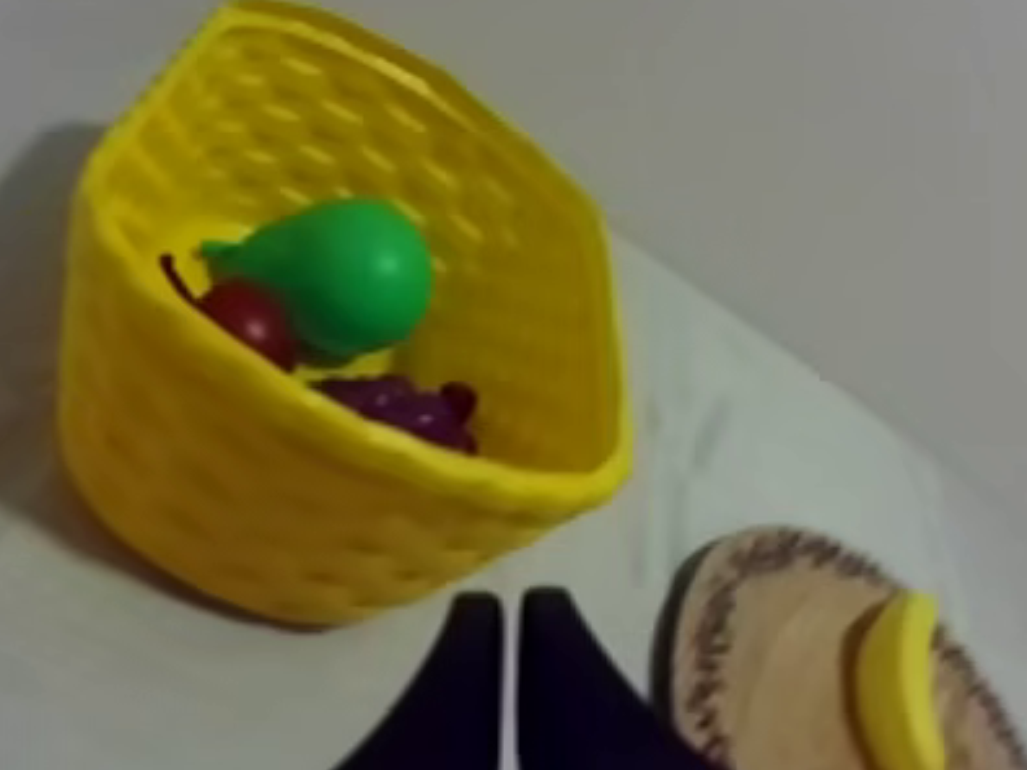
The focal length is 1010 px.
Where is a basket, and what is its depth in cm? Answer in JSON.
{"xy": [296, 506], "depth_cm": 25.0}
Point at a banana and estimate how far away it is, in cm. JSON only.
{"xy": [896, 657], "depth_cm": 44.7}
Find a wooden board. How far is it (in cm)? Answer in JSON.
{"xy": [774, 602], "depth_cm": 45.7}
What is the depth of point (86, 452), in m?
0.26
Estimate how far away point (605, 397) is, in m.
0.31
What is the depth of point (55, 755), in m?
0.23
